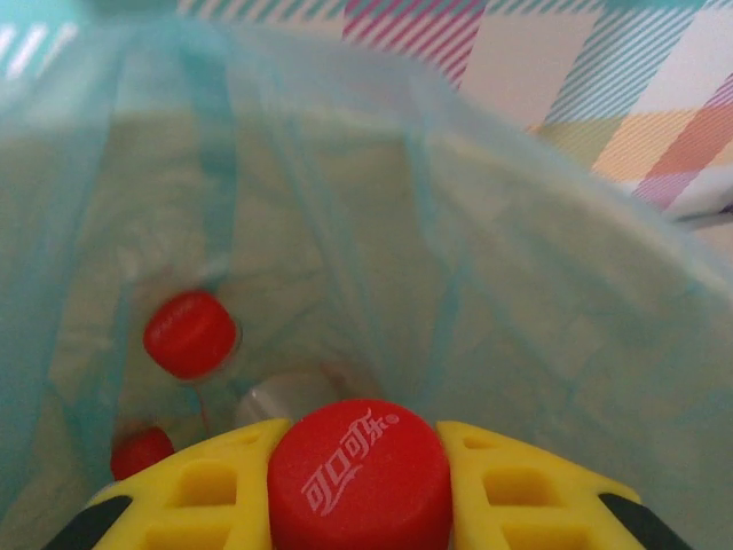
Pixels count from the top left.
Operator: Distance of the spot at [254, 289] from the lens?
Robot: Approx. 167 mm.
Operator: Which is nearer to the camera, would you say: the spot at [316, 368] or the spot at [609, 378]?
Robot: The spot at [609, 378].
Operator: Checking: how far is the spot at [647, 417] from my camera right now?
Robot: Approx. 117 mm.
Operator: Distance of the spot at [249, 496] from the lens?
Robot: Approx. 62 mm.
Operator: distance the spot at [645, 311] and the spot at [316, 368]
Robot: Approx. 131 mm.
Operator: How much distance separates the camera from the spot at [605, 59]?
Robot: Approx. 325 mm.
